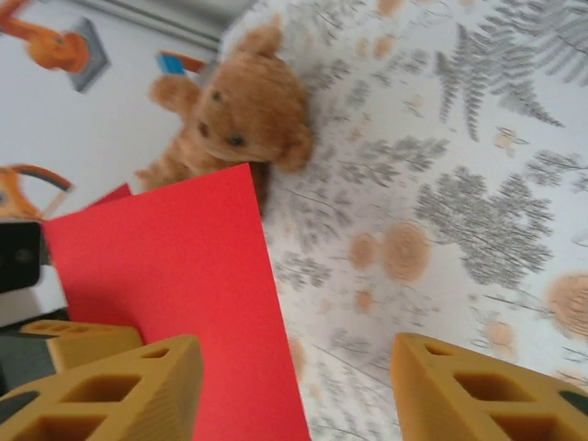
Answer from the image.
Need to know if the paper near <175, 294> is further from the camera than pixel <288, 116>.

No

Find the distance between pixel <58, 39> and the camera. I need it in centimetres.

60.1 cm

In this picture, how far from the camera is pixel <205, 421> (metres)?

0.181 m

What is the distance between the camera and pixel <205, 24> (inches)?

28.0 in

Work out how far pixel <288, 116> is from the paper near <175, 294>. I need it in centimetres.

21.8 cm

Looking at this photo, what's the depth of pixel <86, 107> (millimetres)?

627 mm

